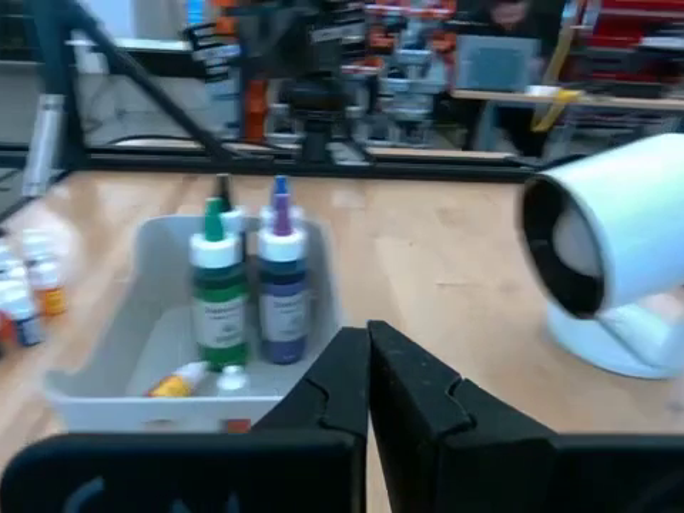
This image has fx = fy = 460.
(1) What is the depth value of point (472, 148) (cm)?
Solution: 264.8 centimetres
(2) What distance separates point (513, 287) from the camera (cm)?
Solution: 45.4 centimetres
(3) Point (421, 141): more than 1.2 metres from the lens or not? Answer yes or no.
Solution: yes
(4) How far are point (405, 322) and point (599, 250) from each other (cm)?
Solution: 15.8 centimetres
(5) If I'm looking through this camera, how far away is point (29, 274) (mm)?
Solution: 347 millimetres
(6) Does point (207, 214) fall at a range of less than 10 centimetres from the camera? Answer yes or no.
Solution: no
